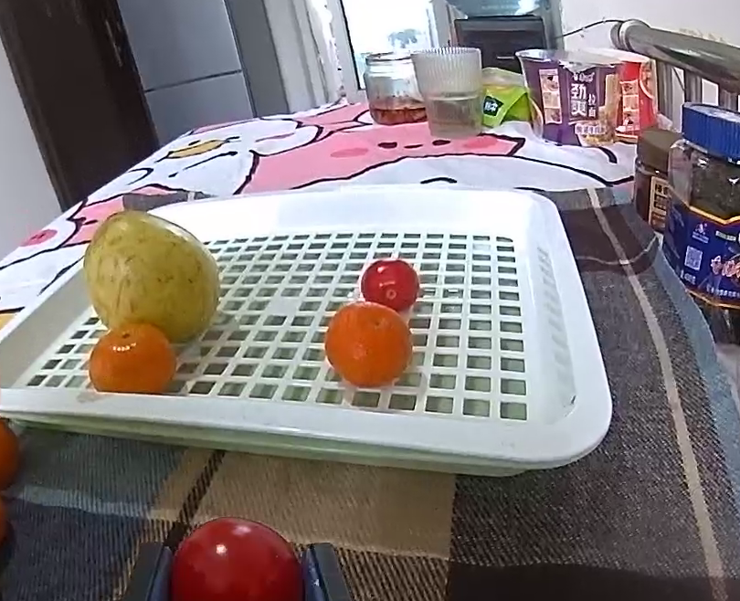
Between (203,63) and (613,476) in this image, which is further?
(203,63)

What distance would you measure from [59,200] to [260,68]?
1.151 metres

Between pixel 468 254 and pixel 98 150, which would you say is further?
pixel 98 150

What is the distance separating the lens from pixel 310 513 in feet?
0.646

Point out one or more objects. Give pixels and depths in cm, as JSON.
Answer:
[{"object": "red tomato", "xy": [237, 586], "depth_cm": 9.6}, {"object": "tray", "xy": [537, 436], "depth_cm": 17.8}]

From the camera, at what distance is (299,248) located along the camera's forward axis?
393mm

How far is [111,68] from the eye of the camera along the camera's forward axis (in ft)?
7.431

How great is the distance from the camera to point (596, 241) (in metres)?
0.385

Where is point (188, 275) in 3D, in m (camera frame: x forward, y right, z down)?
(0.266, -0.088, -0.014)

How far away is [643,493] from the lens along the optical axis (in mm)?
194

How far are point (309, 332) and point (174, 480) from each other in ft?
0.353

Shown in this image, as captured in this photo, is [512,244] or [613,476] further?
[512,244]

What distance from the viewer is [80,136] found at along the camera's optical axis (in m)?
2.058

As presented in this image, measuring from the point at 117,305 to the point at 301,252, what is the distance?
0.484 feet

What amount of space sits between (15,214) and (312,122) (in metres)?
1.442

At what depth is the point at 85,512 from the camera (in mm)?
200

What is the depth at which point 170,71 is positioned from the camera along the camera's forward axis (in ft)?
7.634

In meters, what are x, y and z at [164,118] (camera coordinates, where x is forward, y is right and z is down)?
(2.453, -0.912, -0.900)
